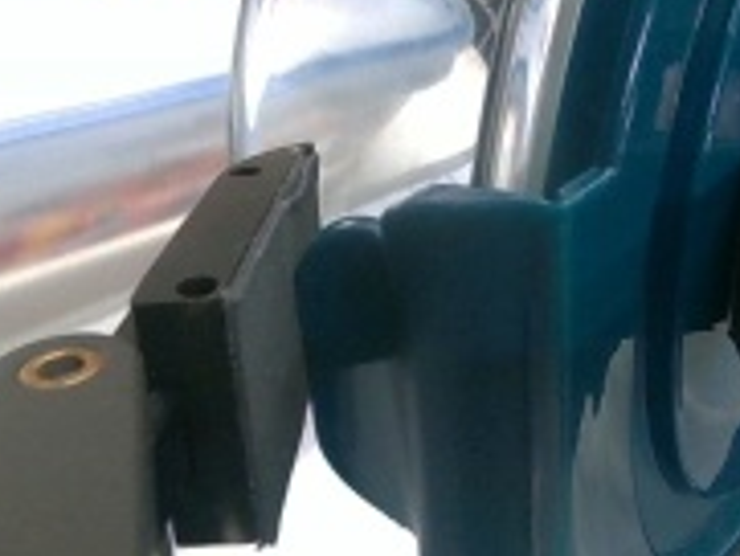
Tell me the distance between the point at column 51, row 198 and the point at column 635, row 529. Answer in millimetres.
About 144 mm.

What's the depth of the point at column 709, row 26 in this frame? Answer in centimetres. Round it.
About 9 cm.

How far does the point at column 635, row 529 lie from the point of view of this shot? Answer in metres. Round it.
About 0.11 m.

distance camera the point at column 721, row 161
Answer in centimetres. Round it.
About 10 cm.

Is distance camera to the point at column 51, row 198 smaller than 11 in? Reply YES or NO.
YES.

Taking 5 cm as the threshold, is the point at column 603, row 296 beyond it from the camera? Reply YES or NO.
YES.

